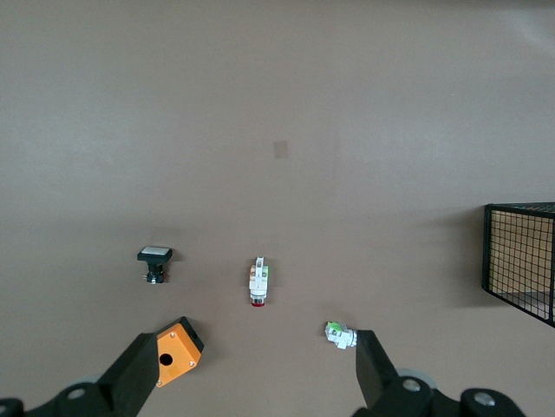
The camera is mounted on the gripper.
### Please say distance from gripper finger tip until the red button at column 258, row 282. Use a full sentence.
The red button at column 258, row 282 is located 16.0 inches from the end effector's fingertips.

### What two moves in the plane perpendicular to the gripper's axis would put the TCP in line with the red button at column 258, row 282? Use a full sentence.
To center the red button at column 258, row 282 on the tool axis, the gripper moves 1.0 inches to the left and 3.6 inches down.

